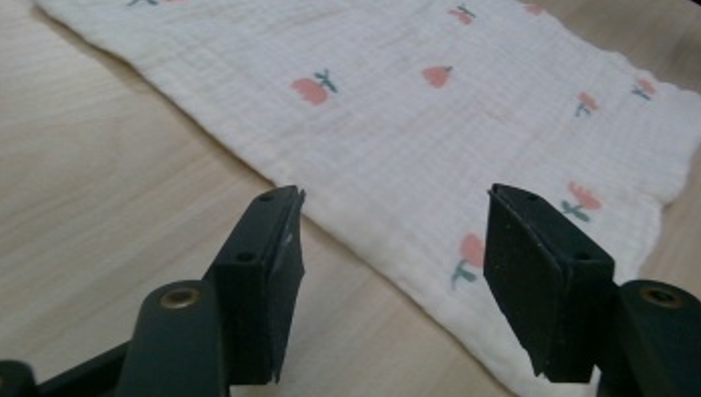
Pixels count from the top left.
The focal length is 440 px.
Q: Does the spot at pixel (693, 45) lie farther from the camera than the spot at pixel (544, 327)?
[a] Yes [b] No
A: [a]
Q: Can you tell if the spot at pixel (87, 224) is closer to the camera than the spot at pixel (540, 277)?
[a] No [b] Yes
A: [a]
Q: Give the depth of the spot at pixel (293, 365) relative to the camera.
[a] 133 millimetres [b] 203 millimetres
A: [a]
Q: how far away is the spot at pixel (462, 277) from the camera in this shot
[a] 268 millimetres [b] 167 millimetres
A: [b]
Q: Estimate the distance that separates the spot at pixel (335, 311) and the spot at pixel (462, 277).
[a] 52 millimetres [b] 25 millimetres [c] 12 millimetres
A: [a]
